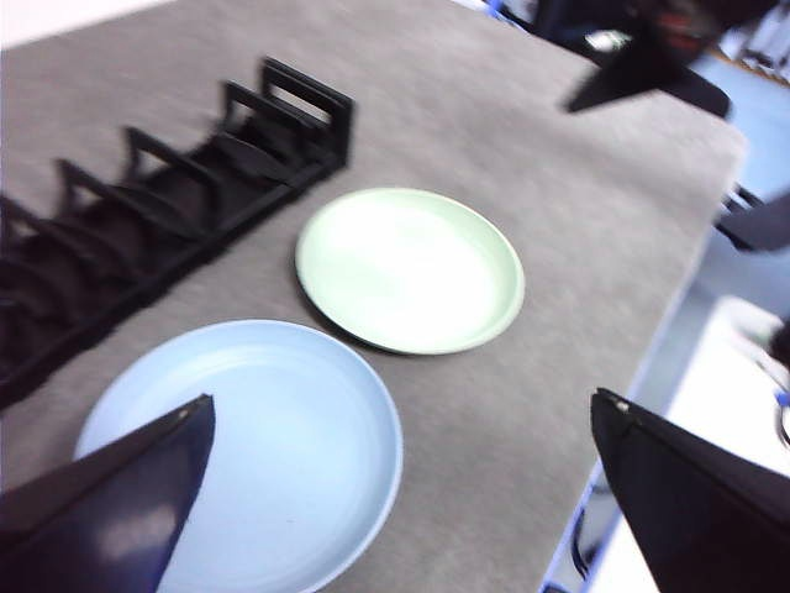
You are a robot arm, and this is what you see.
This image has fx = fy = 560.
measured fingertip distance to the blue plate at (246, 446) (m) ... 0.28
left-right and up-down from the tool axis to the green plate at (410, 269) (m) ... right: 0.01; down: 0.09
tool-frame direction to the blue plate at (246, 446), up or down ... down
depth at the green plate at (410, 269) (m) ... 0.52
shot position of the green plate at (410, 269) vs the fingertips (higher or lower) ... higher
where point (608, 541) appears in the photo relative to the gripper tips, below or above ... below
